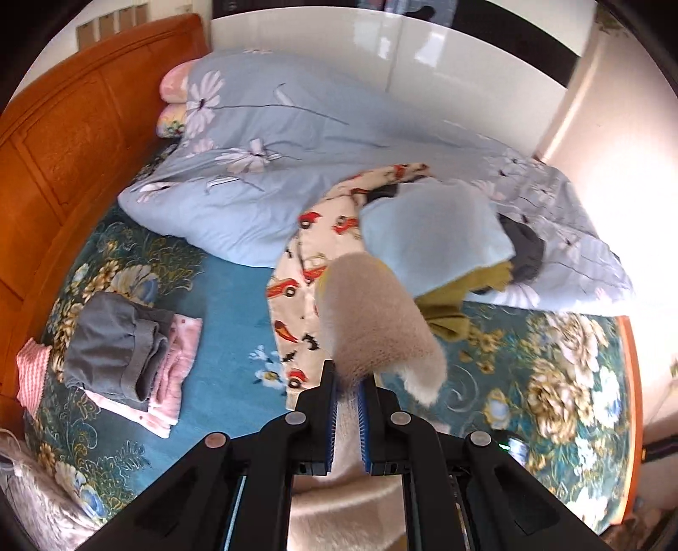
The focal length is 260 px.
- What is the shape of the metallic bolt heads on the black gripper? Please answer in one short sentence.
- The bolt heads are round.
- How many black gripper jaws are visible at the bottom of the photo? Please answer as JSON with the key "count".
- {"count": 2}
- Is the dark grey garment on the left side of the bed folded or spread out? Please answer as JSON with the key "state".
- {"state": "folded"}
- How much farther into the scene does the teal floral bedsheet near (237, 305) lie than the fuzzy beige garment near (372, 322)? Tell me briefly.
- Around 359 millimetres deeper.
